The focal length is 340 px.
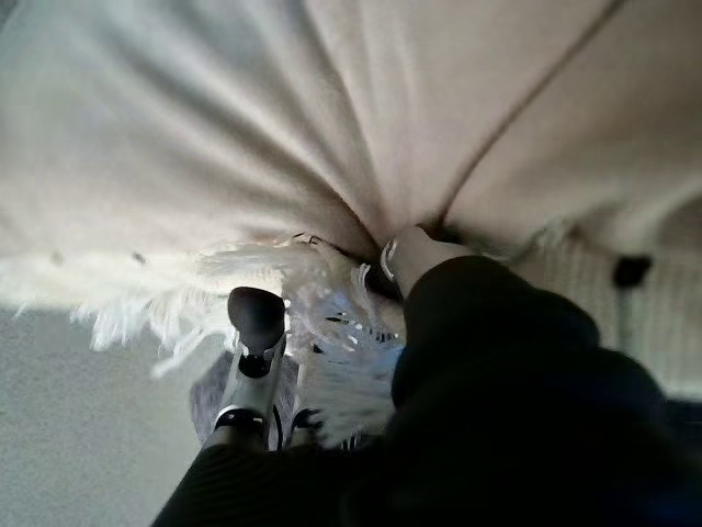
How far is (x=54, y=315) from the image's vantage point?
43.3 cm
